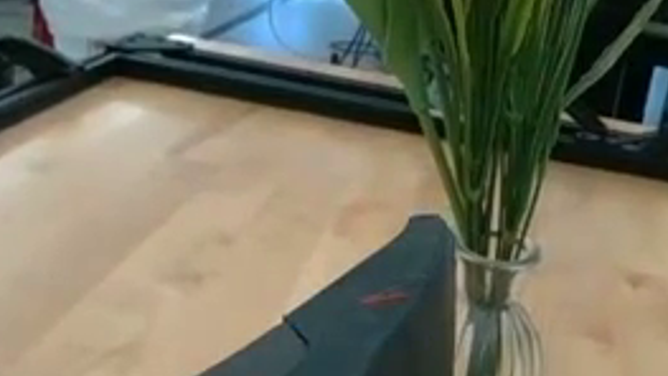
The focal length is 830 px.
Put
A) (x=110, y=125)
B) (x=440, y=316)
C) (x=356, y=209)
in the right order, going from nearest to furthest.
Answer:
(x=440, y=316) → (x=356, y=209) → (x=110, y=125)

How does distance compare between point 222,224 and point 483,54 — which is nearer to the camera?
point 483,54

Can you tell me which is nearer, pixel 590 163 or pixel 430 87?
pixel 430 87

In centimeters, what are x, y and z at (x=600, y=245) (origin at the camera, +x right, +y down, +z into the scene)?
(19.6, 4.3, 58.8)

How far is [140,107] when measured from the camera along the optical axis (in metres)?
0.75

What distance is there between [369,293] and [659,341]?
0.44 meters

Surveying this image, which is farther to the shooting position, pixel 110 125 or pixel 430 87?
pixel 110 125

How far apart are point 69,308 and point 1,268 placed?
0.184 ft

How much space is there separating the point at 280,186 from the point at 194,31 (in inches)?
78.86

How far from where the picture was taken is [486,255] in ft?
1.02

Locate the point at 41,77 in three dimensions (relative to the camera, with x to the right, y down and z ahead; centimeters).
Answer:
(-23.2, -9.2, 73.4)

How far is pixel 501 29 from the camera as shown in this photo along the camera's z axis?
0.873 feet

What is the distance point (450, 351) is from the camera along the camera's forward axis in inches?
3.91

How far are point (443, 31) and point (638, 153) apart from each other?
53.3 centimetres

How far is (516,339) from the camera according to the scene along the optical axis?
32.8 centimetres

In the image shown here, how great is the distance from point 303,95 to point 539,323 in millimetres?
379

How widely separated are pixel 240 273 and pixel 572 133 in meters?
0.40

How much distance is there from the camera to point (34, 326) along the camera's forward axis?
44.2cm

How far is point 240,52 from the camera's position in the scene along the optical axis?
0.88m

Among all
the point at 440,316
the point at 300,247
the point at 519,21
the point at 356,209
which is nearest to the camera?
the point at 440,316

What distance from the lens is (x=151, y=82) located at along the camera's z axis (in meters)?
0.81

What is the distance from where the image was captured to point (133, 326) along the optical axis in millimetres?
448

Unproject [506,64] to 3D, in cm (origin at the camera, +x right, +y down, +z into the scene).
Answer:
(5.9, -4.2, 27.4)
